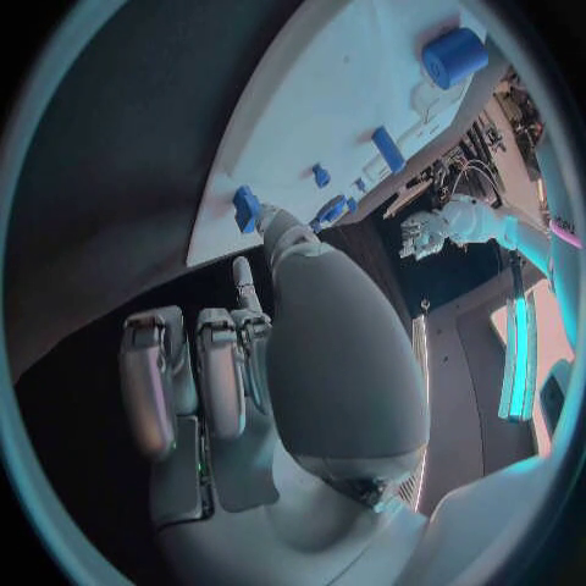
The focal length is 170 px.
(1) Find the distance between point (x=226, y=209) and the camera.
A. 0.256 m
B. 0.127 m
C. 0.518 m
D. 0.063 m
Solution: B. 0.127 m
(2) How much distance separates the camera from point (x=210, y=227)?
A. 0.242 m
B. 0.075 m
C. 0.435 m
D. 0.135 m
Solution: D. 0.135 m
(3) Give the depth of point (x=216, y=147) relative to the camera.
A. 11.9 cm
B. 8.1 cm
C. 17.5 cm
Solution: B. 8.1 cm
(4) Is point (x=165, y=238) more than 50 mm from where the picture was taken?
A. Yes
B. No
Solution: A. Yes
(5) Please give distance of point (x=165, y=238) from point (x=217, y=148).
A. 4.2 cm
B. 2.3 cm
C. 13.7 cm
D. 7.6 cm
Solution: D. 7.6 cm
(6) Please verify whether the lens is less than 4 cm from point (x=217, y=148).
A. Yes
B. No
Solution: B. No
